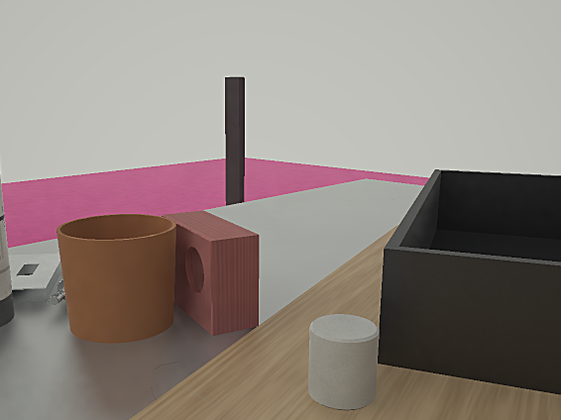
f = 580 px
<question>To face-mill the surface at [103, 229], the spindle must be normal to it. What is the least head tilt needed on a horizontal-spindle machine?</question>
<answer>About 3°.</answer>
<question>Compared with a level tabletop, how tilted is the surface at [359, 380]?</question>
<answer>About 90°.</answer>
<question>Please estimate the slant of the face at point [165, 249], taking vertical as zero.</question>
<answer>About 3°.</answer>
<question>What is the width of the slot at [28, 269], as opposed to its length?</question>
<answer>About 1 cm.</answer>
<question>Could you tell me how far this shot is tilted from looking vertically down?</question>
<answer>About 78°.</answer>
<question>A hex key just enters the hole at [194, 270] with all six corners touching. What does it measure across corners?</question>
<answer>About 3 cm.</answer>
